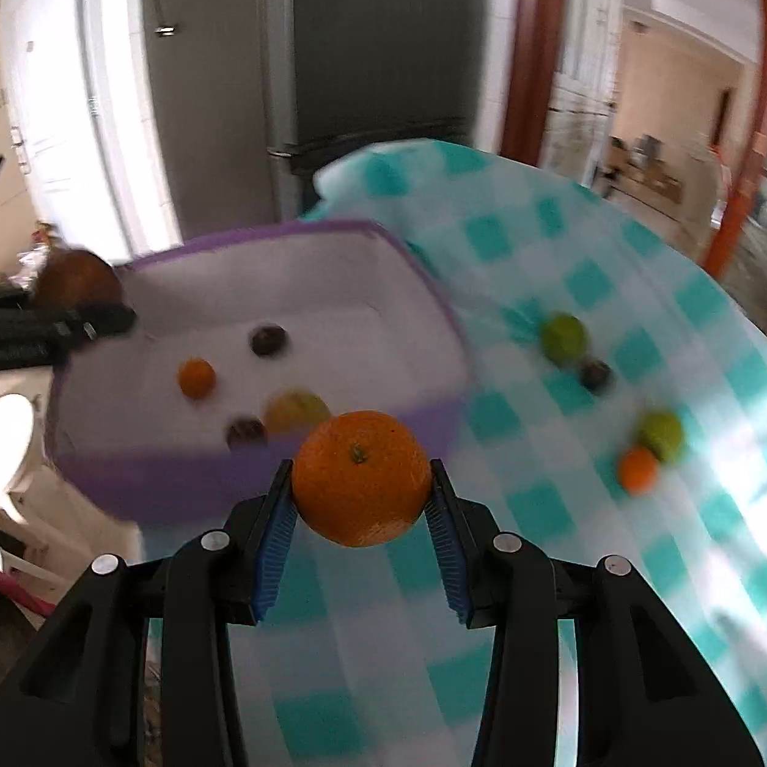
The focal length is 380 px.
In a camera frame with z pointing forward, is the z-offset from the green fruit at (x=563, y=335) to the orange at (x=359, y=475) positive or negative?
negative
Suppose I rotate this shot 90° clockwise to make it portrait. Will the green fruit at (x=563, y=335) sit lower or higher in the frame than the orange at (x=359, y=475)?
lower
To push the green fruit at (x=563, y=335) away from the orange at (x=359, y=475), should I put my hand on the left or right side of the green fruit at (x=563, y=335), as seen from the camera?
left
